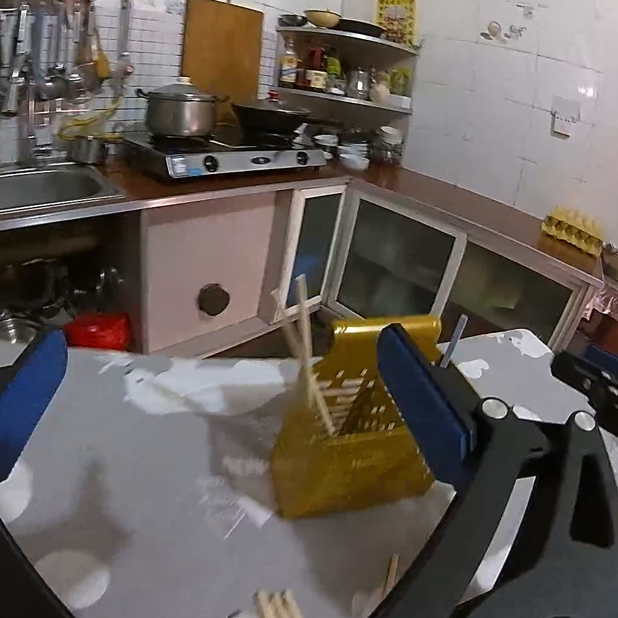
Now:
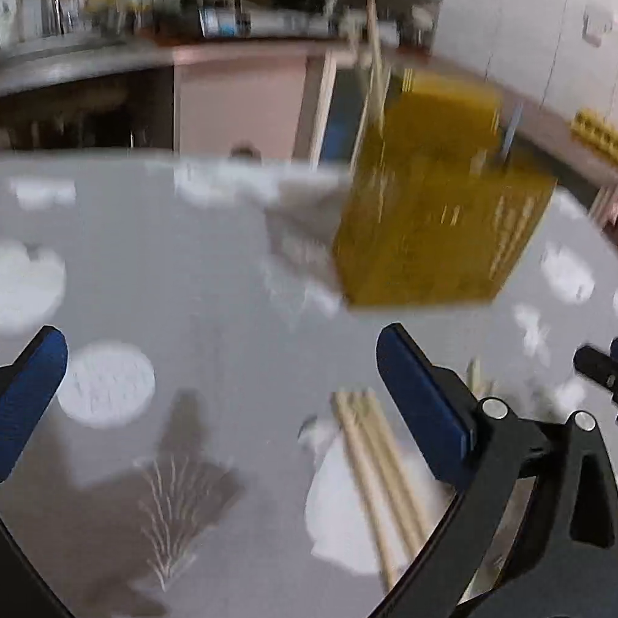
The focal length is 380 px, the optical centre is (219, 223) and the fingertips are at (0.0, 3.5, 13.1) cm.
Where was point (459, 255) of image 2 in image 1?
[389, 469]
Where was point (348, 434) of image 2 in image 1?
out of view
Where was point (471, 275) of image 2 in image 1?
[401, 480]
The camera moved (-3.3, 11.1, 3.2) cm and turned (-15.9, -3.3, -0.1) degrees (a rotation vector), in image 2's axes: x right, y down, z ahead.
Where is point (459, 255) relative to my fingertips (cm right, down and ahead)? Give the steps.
Same point in image 1: (389, 469)
Lens distortion: too large to triangulate
Estimated depth ≈ 24.0 cm
Right of the camera ≈ 17.8 cm
Down from the camera ≈ 2.4 cm
From the fingertips = (right, down, depth) - fingertips = (17.8, 2.4, 24.0) - (0.0, 3.5, 13.1) = (17.8, -1.1, 10.9) cm
Between the fingers? no
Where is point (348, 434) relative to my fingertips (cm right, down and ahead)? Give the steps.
Same point in image 1: out of view, so can't triangulate
Estimated depth ≈ 19.3 cm
Right of the camera ≈ 7.7 cm
Down from the camera ≈ 12.7 cm
From the fingertips = (right, down, depth) - fingertips = (7.7, 12.7, 19.3) - (0.0, 3.5, 13.1) = (7.7, 9.2, 6.2) cm
Between the fingers? no
